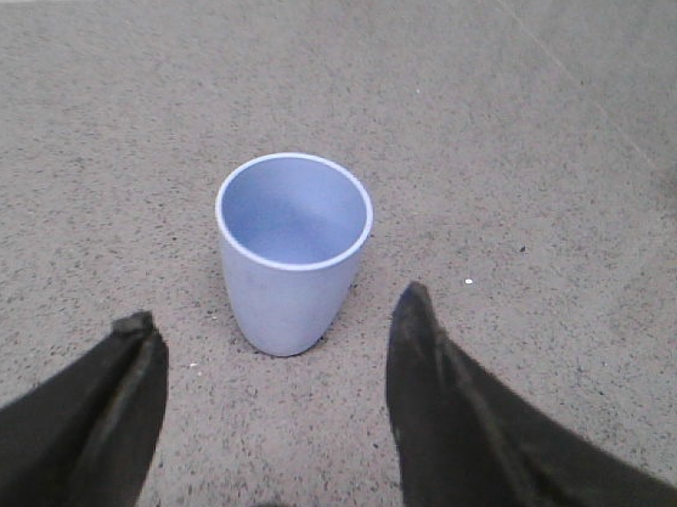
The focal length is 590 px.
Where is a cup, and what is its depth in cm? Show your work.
Location: (292, 212)
Edges: (287, 153), (310, 345)
Span in pixels = √((310 - 287)² + (345 - 153)²) = 193 px
Physical span ≈ 11.2 cm
Depth = focal length × physical span / span in pixels = 590 × 11.2 / 193 = 34.2 cm
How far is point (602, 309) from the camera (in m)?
0.395
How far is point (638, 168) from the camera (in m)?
0.494
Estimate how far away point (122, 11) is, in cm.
60.8
